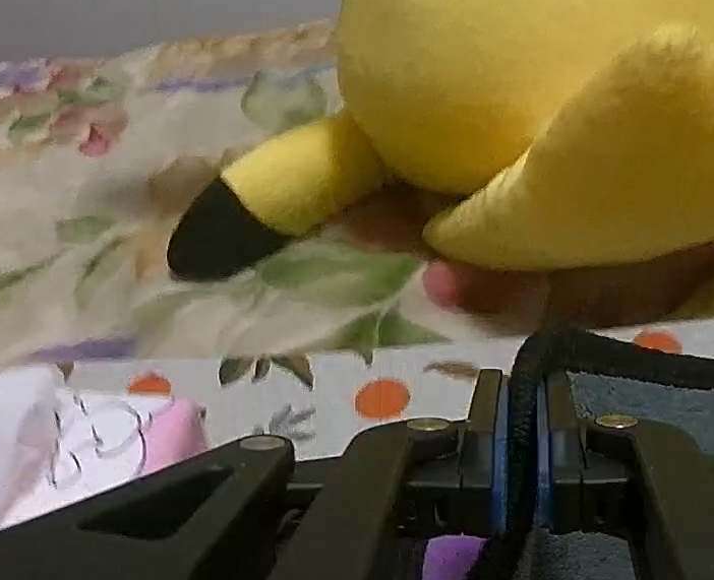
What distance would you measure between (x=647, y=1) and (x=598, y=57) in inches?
1.30

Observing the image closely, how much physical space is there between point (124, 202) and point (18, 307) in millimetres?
109

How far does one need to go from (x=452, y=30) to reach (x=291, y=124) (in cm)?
25.4

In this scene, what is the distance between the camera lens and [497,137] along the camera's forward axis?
313 mm

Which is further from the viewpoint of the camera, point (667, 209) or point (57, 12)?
point (57, 12)

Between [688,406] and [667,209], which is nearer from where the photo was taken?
[688,406]

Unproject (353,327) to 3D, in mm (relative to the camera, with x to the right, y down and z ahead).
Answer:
(-2, 17, 348)

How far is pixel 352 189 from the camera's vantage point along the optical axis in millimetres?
420

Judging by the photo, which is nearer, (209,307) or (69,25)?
(209,307)

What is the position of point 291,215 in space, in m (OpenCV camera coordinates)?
(-0.036, -0.039, 0.408)

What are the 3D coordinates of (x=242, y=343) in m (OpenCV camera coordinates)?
(-0.055, 0.026, 0.356)

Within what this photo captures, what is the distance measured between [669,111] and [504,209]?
0.084 m

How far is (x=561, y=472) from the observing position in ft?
0.325

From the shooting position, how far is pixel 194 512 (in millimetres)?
90

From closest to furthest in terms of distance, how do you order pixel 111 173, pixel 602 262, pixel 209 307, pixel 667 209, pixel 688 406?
1. pixel 688 406
2. pixel 667 209
3. pixel 602 262
4. pixel 209 307
5. pixel 111 173

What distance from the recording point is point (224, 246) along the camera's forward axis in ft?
1.317

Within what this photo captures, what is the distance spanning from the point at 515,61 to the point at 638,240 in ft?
0.292

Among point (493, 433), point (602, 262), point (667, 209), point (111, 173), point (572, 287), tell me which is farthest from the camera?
point (111, 173)

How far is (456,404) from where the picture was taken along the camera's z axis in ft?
0.905

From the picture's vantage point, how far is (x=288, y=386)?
30.1 cm

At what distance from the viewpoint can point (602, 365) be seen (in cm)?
17.9

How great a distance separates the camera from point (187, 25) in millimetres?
1434

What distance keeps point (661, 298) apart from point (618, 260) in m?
0.037
